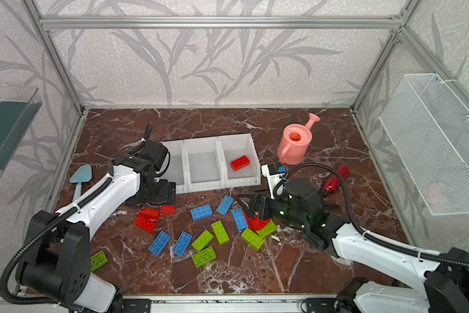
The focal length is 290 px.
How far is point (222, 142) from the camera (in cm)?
101.0
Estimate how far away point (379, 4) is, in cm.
93.7
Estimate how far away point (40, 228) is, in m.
0.443
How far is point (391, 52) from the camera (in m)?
1.030
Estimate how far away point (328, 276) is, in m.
0.813
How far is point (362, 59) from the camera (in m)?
1.108
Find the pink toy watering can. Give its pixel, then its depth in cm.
(293, 146), 97.2 cm
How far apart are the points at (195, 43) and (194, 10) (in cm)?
12.1
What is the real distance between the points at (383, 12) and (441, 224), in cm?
67.5
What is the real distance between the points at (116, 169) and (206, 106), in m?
0.700
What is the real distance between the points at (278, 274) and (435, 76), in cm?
70.4
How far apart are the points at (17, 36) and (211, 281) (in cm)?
92.2
